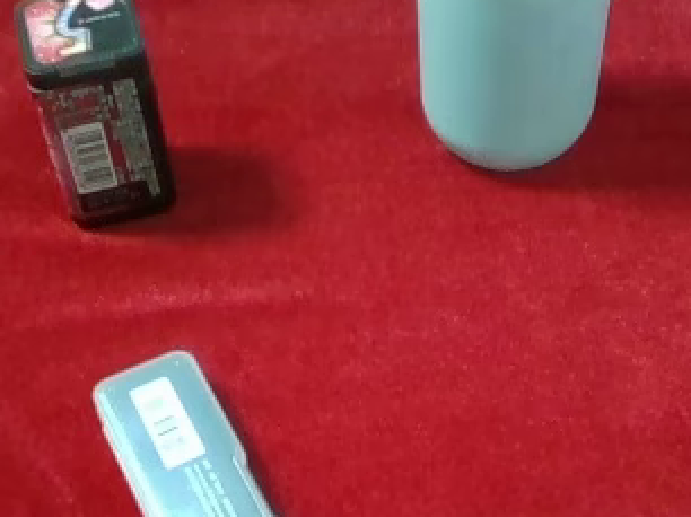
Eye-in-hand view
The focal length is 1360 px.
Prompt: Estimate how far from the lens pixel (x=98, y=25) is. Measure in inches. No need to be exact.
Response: Approximately 19 in.

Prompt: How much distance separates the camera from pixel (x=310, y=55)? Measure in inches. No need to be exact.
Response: The camera is 23 in from pixel (x=310, y=55).

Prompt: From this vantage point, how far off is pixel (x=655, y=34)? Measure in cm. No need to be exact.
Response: That's 58 cm.

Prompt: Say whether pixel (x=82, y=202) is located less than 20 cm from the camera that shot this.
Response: no

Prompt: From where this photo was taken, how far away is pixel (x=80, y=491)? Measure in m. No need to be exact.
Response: I'd estimate 0.44 m.

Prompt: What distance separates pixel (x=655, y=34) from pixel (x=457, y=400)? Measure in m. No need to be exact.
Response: Close to 0.21 m.

